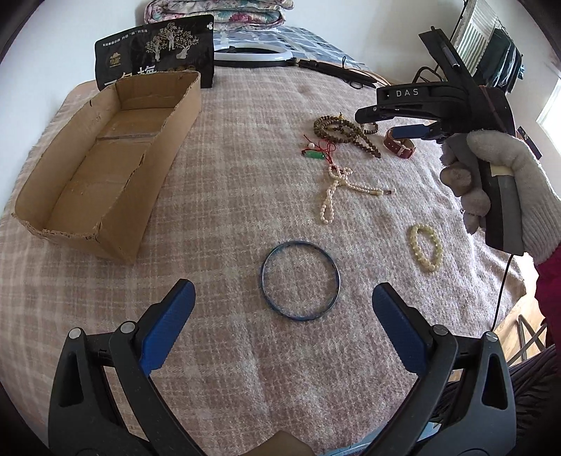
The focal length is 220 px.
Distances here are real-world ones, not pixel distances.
Please determine how far apart the spot at pixel (268, 387) and the spot at pixel (218, 261) are.
Answer:
about 11.1 cm
What is the distance between the camera and the spot at pixel (301, 338)?
Answer:
about 15.3 cm
So how far away from us is the spot at pixel (282, 51) in this picture?
Answer:
about 48.2 cm
Does the spot at pixel (268, 387) appear deeper in the image than the spot at pixel (218, 261)?
Answer:
no
Which is nearer to the camera, would you say: the spot at pixel (395, 225) or the spot at pixel (207, 247)?
Answer:
the spot at pixel (207, 247)
is the spot at pixel (220, 228) closer than 30 cm to the camera
Answer:
yes
Give an estimate of the distance between the spot at pixel (282, 51) and the spot at pixel (207, 247).
Answer:
about 59.6 cm
